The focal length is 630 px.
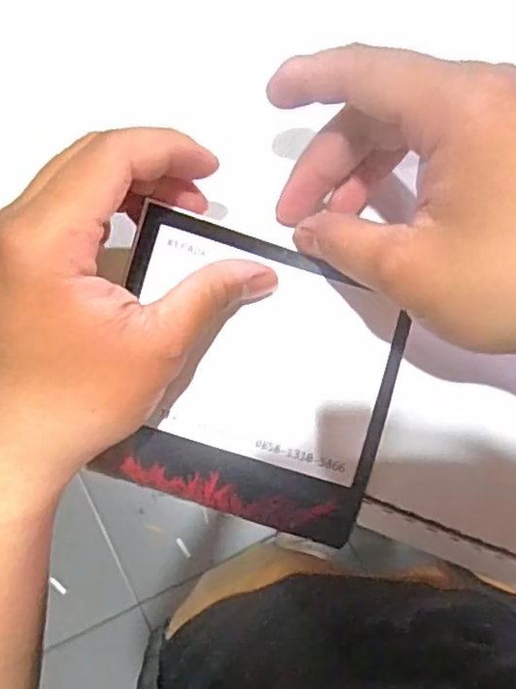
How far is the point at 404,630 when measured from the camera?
0.32 metres

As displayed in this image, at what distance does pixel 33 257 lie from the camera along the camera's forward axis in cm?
17.0

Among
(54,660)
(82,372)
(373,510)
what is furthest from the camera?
(54,660)

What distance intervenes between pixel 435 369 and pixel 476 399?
0.061 feet

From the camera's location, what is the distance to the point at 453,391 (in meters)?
0.23

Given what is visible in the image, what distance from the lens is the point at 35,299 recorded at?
0.569ft

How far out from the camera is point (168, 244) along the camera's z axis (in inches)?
8.73

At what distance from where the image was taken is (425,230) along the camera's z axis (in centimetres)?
17.6

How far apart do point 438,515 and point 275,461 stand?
62 mm

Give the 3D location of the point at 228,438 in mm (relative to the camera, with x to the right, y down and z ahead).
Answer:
(-11, 34, 222)

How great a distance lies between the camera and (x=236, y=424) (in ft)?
0.73

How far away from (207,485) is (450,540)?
89 millimetres

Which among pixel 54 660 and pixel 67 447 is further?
pixel 54 660

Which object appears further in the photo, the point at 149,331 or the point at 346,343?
the point at 346,343

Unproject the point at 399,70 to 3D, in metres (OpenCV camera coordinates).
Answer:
(0.039, -0.074, 0.178)

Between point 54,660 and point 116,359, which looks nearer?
point 116,359

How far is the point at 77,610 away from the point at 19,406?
115.8cm

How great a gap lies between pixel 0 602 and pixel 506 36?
35.9 cm

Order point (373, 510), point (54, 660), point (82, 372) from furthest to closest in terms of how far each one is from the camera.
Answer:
point (54, 660) → point (373, 510) → point (82, 372)

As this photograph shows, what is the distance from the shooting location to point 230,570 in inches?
21.82

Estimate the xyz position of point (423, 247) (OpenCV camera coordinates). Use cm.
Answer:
(4.6, -2.6, 17.6)

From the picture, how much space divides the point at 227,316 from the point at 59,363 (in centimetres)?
6.7

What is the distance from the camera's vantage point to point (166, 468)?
0.23 m
